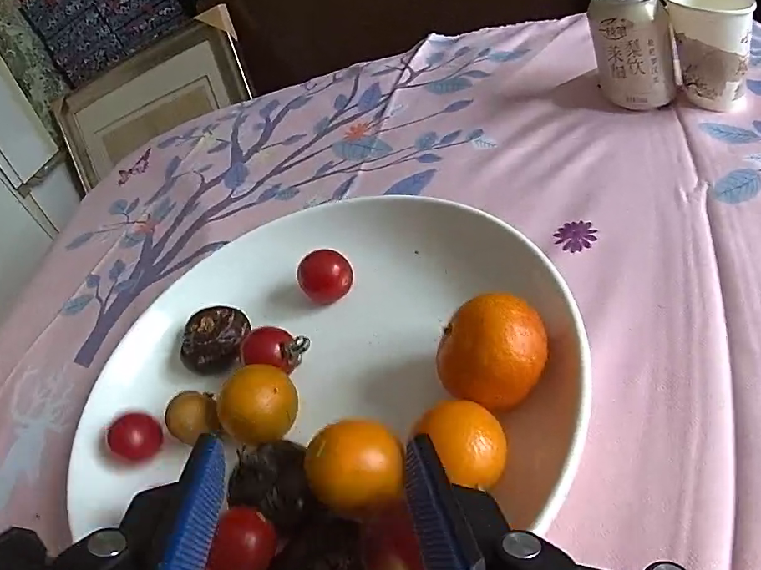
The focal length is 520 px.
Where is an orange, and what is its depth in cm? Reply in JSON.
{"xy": [495, 345], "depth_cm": 17.7}
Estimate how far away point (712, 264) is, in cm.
20.2
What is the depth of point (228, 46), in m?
1.093
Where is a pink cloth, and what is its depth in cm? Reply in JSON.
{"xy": [713, 462], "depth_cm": 14.7}
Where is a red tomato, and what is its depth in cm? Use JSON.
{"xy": [323, 274], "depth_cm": 27.6}
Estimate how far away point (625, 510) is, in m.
0.156
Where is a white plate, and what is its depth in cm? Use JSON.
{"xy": [421, 255], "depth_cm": 27.9}
